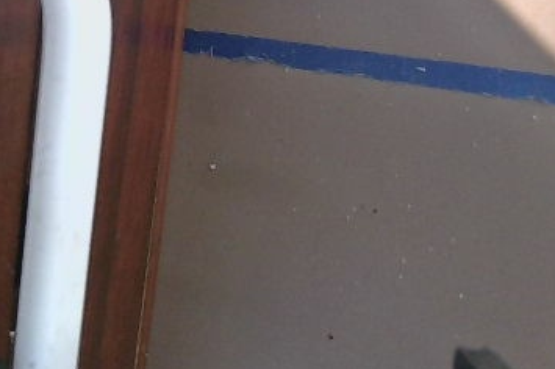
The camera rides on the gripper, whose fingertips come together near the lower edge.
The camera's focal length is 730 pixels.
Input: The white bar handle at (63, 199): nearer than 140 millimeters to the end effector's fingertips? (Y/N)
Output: Y
